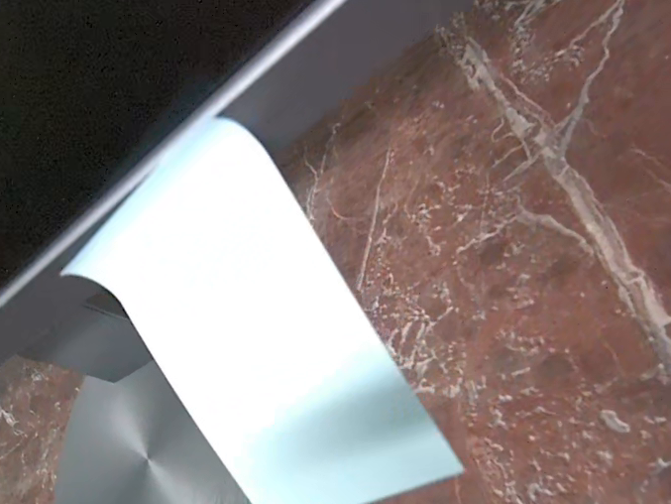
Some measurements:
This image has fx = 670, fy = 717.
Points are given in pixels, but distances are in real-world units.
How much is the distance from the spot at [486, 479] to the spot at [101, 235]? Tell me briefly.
Estimated: 17.9 centimetres.
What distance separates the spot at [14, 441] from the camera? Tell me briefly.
Maybe 48.1 centimetres.
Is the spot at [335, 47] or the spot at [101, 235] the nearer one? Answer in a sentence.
I'd say the spot at [335, 47].
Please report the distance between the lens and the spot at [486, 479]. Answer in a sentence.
I'd estimate 25.3 centimetres.
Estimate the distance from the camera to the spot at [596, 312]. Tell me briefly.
25.5 centimetres from the camera.
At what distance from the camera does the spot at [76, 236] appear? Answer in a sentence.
That's 13.2 centimetres.
